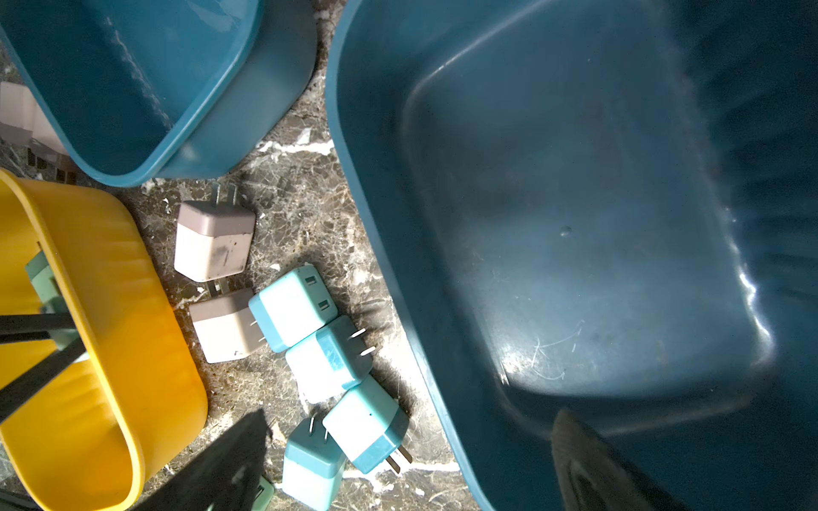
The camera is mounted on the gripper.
**i wonder if the light blue plug at column 294, row 307 is wider than 3 centimeters
Yes or no?**
Yes.

**Range to the light blue plug at column 294, row 307?**
18.8 centimeters.

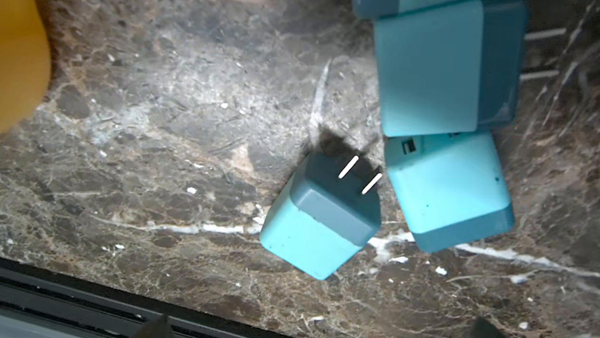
**Range to the seemingly blue plug at column 444, row 172?**
12.3 centimeters.

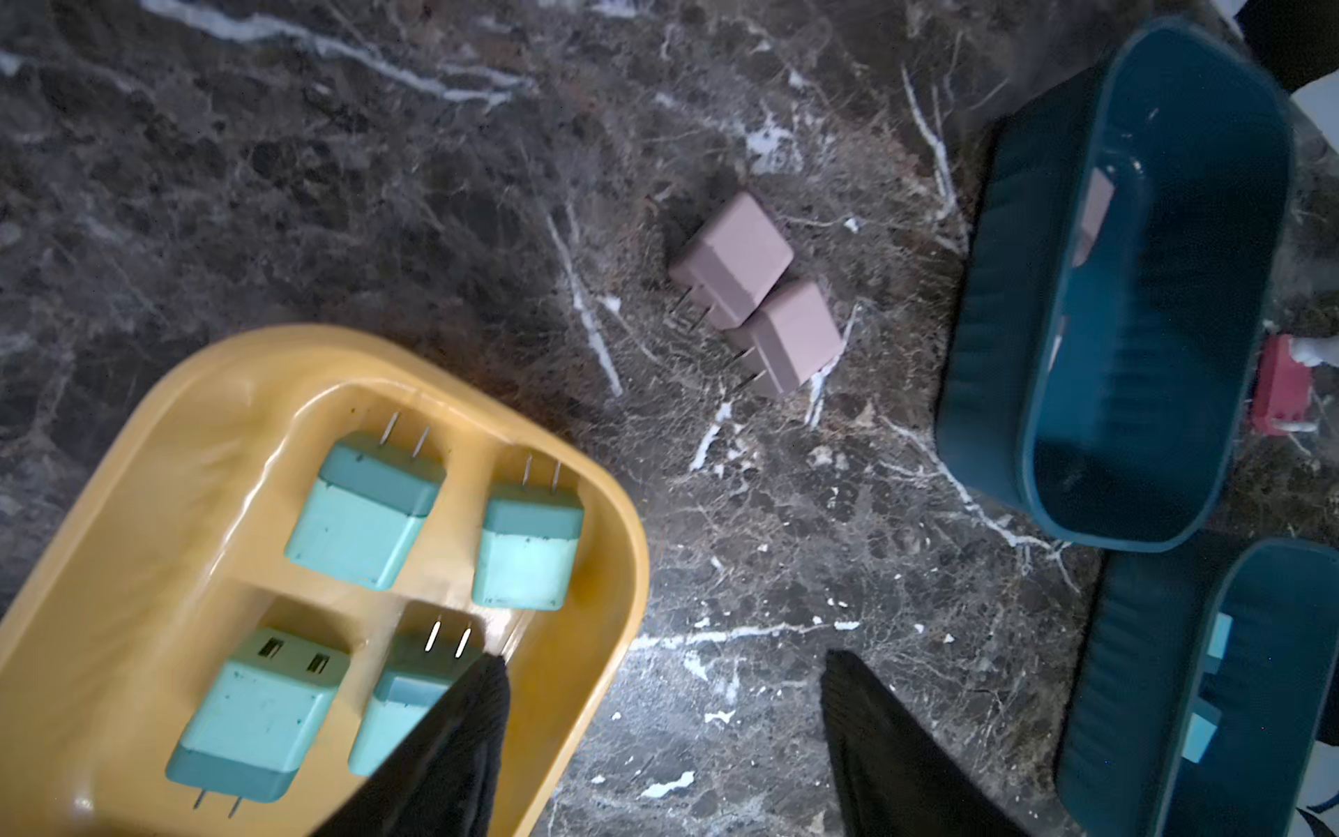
**Range to the teal bin at column 1099, row 356?**
31.6 centimeters.

